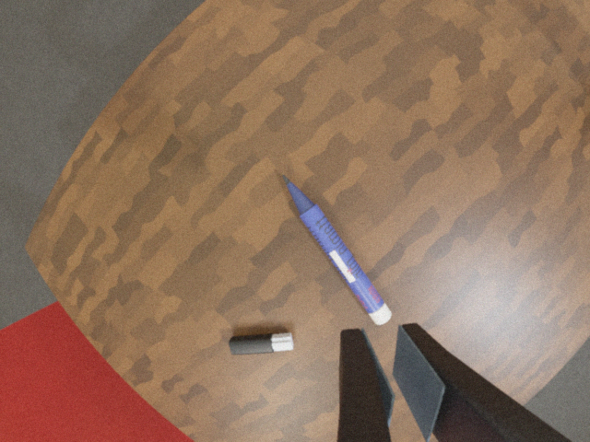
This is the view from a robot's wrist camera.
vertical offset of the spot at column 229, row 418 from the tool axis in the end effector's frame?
0.17 meters down.
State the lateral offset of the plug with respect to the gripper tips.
0.05 meters to the left.
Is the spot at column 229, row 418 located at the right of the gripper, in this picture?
No.
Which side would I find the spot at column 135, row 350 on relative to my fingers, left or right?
Left.
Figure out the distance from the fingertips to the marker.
0.11 meters.
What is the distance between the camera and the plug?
0.21 meters.
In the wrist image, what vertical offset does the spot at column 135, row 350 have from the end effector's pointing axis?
0.10 meters down.
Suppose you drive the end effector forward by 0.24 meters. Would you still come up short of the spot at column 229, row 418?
No.
